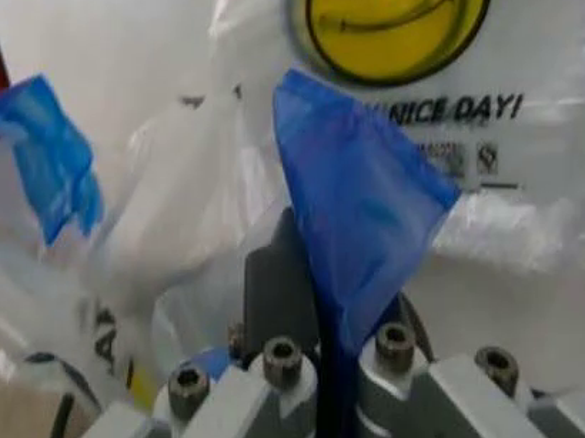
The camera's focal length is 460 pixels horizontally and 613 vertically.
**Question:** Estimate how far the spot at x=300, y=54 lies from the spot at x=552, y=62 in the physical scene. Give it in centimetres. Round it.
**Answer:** About 21 cm.

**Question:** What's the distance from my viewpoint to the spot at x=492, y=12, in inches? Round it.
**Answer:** About 15 in.

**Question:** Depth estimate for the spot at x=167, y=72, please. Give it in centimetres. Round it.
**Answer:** About 64 cm.

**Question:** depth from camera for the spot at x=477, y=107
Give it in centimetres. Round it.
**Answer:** About 41 cm.

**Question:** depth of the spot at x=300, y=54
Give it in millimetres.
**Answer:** About 451 mm.

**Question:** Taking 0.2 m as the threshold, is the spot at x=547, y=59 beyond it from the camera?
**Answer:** Yes.

